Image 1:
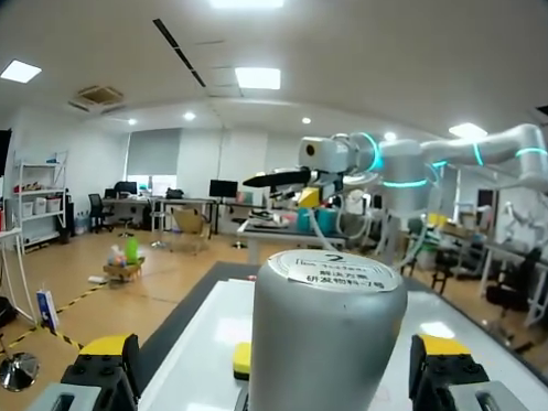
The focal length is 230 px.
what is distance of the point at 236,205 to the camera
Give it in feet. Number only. 15.3
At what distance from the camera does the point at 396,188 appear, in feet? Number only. 1.5
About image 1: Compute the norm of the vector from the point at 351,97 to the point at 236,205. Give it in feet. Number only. 9.6
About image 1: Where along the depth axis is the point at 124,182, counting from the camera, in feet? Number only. 15.8
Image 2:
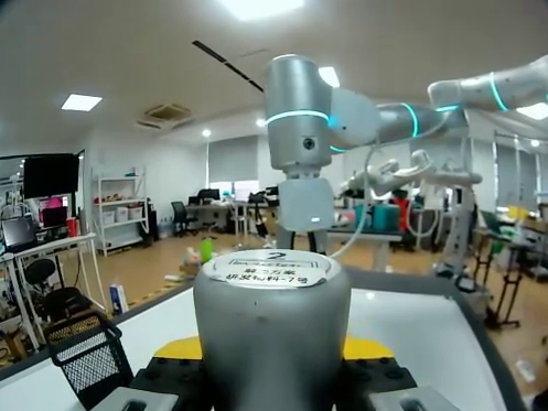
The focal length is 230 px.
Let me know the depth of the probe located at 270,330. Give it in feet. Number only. 0.2
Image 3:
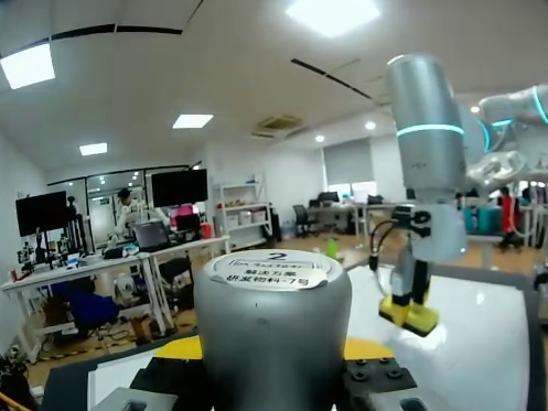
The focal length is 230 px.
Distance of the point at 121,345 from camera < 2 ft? no
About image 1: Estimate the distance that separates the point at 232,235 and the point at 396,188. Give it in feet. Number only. 16.0
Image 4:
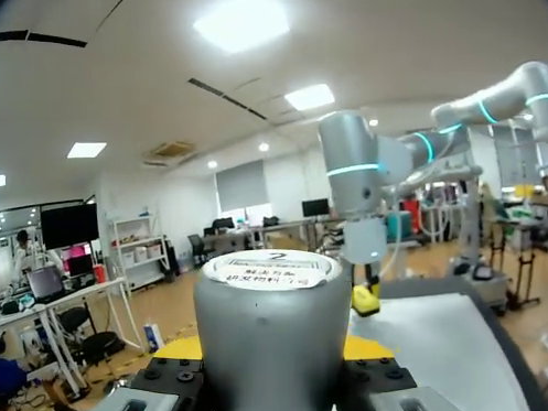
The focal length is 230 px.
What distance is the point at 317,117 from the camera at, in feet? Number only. 12.7
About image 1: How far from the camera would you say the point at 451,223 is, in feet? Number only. 11.4
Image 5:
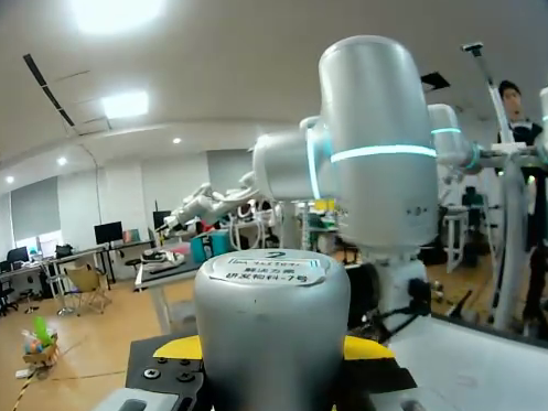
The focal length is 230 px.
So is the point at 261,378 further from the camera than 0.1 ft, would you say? yes
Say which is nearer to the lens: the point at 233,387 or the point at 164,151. point at 233,387
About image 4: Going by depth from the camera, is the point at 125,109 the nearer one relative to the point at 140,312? yes
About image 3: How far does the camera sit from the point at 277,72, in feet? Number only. 8.4
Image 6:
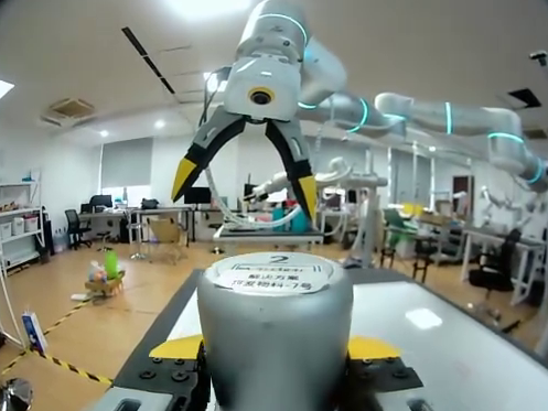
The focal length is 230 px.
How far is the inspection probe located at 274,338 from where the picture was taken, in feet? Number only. 0.2
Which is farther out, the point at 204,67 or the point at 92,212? point at 92,212
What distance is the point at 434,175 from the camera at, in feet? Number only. 14.5
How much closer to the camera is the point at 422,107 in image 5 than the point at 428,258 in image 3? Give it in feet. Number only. 0.3
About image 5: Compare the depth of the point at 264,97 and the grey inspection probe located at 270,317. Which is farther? point at 264,97
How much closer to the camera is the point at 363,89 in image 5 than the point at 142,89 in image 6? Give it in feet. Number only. 8.5
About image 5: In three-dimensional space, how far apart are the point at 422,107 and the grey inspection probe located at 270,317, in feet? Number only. 0.7
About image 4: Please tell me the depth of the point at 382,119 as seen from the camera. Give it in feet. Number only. 12.9
